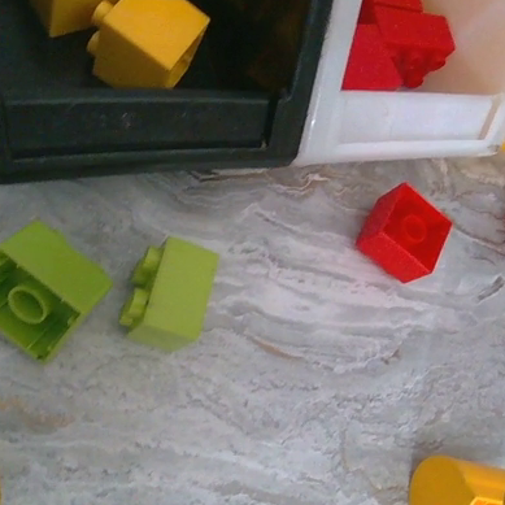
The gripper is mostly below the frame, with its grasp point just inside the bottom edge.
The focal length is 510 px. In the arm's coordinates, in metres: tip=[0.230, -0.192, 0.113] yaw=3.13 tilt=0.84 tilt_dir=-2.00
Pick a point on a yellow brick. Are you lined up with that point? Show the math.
Yellow brick: at (143, 47)
Going straight down, the gripper lands at: (136, 471)
Error right in the image ≈ -0.016 m
Error up in the image ≈ 0.145 m
Image right, in the arm's axes = (cos(yaw), sin(yaw)) = (cos(3.13), sin(3.13)) = (-1.000, 0.012)
Image up, in the arm's axes = (-sin(yaw), cos(yaw)) = (-0.012, -1.000)
Move = error right × image right + error up × image up = -0.016 × (-1.000, 0.012) + 0.145 × (-0.012, -1.000) = (0.014, -0.145) m
New position = tip + move = (0.230, -0.192) + (0.014, -0.145) = (0.244, -0.337) m
Distance to move = √(0.014² + (-0.145)²) = 0.146 m
Lined up (within 0.02 m)? 0.146 ≥ 0.02, so no
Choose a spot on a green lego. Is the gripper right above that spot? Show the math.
Green lego: at (36, 288)
Going straight down, the gripper lands at: (136, 471)
Error right in the image ≈ -0.040 m
Error up in the image ≈ 0.054 m
Image right, in the arm's axes = (cos(yaw), sin(yaw)) = (cos(3.13), sin(3.13)) = (-1.000, 0.012)
Image up, in the arm's axes = (-sin(yaw), cos(yaw)) = (-0.012, -1.000)
Move = error right × image right + error up × image up = -0.040 × (-1.000, 0.012) + 0.054 × (-0.012, -1.000) = (0.039, -0.054) m
New position = tip + move = (0.230, -0.192) + (0.039, -0.054) = (0.269, -0.246) m
Distance to move = √(0.039² + (-0.054)²) = 0.067 m
Lined up (within 0.02 m)? 0.067 ≥ 0.02, so no
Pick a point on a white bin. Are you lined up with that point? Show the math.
White bin: at (461, 113)
Going straight down, the gripper lands at: (136, 471)
Error right in the image ≈ 0.128 m
Error up in the image ≈ 0.154 m
Image right, in the arm's axes = (cos(yaw), sin(yaw)) = (cos(3.13), sin(3.13)) = (-1.000, 0.012)
Image up, in the arm's axes = (-sin(yaw), cos(yaw)) = (-0.012, -1.000)
Move = error right × image right + error up × image up = 0.128 × (-1.000, 0.012) + 0.154 × (-0.012, -1.000) = (-0.130, -0.152) m
New position = tip + move = (0.230, -0.192) + (-0.130, -0.152) = (0.100, -0.344) m
Distance to move = √((-0.130)² + (-0.152)²) = 0.200 m
Lined up (within 0.02 m)? 0.200 ≥ 0.02, so no
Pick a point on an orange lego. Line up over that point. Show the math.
Orange lego: at (455, 495)
Going straight down, the gripper lands at: (136, 471)
Error right in the image ≈ 0.120 m
Error up in the image ≈ -0.009 m
Image right, in the arm's axes = (cos(yaw), sin(yaw)) = (cos(3.13), sin(3.13)) = (-1.000, 0.012)
Image up, in the arm's axes = (-sin(yaw), cos(yaw)) = (-0.012, -1.000)
Move = error right × image right + error up × image up = 0.120 × (-1.000, 0.012) + (-0.009) × (-0.012, -1.000) = (-0.120, 0.010) m
New position = tip + move = (0.230, -0.192) + (-0.120, 0.010) = (0.110, -0.182) m
Distance to move = √((-0.120)² + 0.010²) = 0.120 m
Lined up already (within 0.02 m)? 0.120 ≥ 0.02, so no
